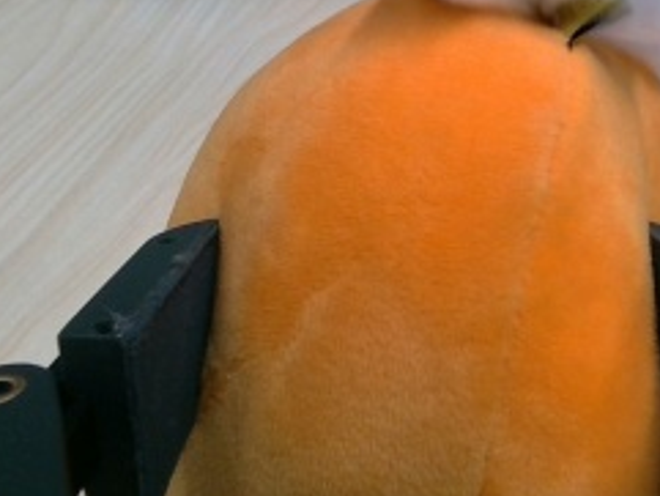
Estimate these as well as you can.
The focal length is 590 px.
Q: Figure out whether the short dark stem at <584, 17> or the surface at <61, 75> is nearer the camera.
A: I'd say the short dark stem at <584, 17>.
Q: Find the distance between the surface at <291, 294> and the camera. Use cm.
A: Approximately 7.6 centimeters.
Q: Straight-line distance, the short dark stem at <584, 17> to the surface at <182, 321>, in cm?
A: Around 8.1 centimeters.
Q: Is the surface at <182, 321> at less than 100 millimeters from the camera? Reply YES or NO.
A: YES
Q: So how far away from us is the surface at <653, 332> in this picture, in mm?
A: That's 80 millimeters.
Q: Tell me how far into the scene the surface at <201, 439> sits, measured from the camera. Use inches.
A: Maybe 3.3 inches.
